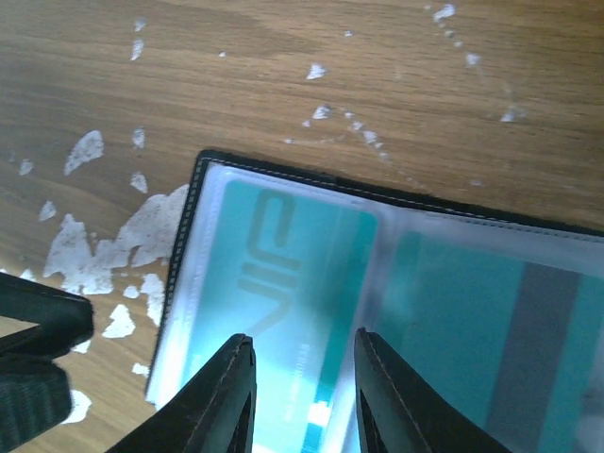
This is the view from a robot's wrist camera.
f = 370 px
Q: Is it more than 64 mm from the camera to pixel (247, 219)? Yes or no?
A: Yes
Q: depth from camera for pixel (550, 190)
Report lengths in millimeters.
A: I'd estimate 107 mm.
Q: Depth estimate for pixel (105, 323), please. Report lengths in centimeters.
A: Around 16.3 cm.
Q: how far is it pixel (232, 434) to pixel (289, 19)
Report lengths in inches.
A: 5.3 in or so.
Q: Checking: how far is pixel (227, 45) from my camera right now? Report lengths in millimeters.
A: Somewhere near 144 mm.
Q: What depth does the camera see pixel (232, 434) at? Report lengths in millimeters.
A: It's 78 mm away.
